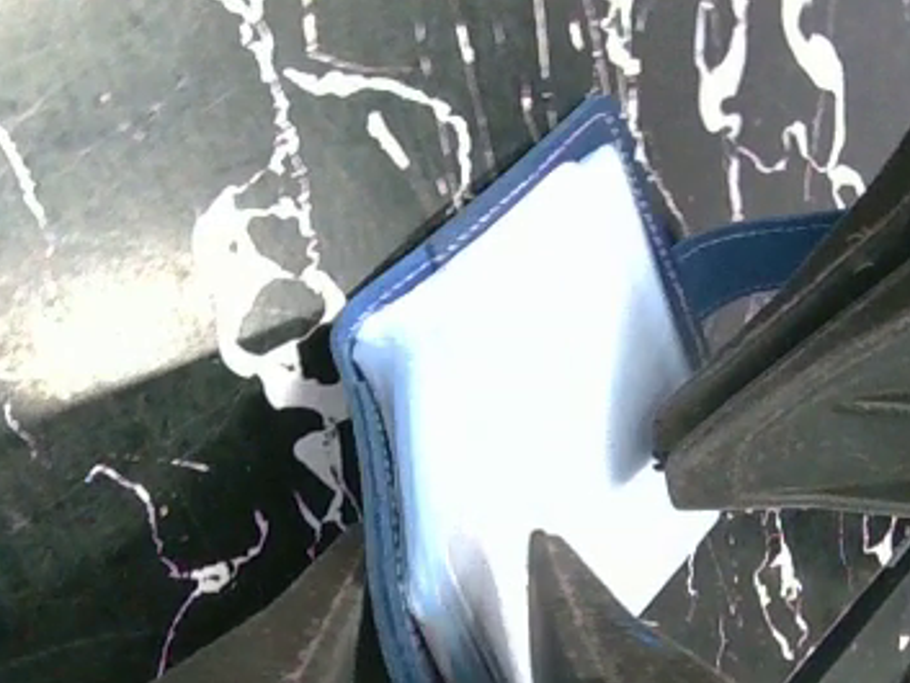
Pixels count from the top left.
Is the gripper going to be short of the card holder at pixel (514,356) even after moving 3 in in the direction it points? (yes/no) No
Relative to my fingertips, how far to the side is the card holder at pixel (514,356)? 1.0 cm to the right
